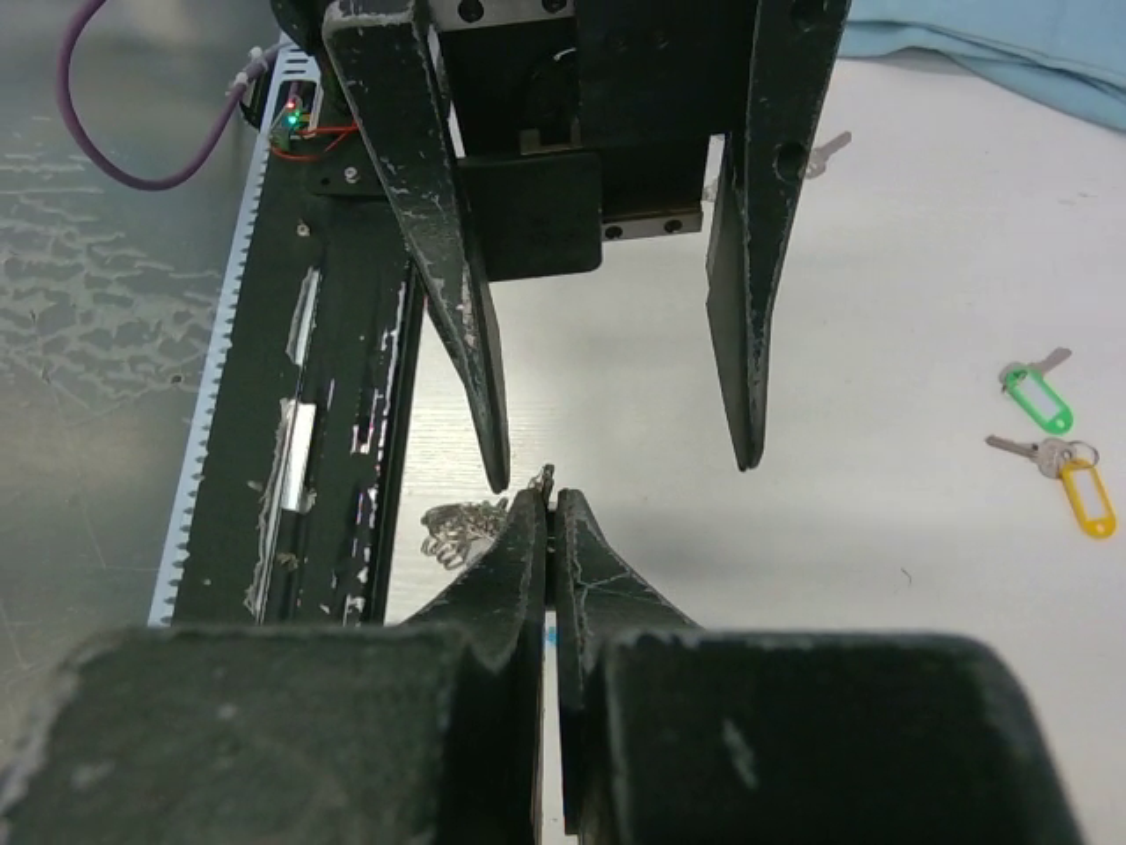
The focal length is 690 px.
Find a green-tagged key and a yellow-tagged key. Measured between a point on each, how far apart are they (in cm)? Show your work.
Green-tagged key: pixel (1023, 379), depth ≈ 43.5 cm
Yellow-tagged key: pixel (1081, 479), depth ≈ 41.6 cm
Difference in the image plane ≈ 6.7 cm
Depth difference = 43.5 - 41.6 = 1.9 cm
Total distance = √(difference in the image plane² + depth difference²) = √(6.7² + 1.9²) = 7.0 cm
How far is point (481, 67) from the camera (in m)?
0.180
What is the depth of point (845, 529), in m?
0.413
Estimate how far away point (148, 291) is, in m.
0.473
